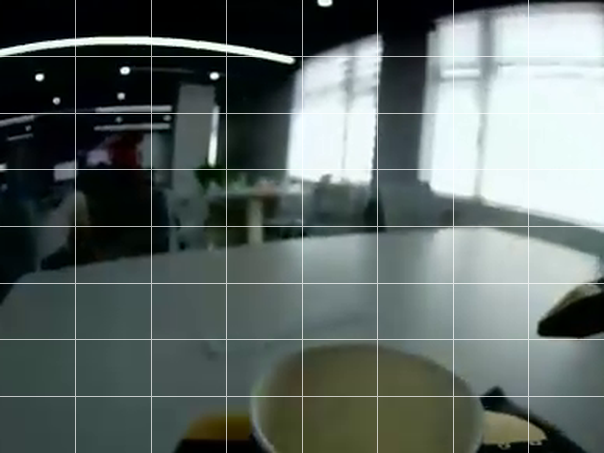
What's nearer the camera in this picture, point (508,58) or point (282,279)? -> Point (282,279)
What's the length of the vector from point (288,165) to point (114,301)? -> About 4.330 m
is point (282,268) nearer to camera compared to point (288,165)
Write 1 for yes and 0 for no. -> 1
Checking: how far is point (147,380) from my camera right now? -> About 0.349 m
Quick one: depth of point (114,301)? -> About 0.584 m
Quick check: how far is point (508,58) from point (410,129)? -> About 1.181 m
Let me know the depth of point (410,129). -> About 2.951 m
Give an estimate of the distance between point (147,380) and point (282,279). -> About 0.436 m
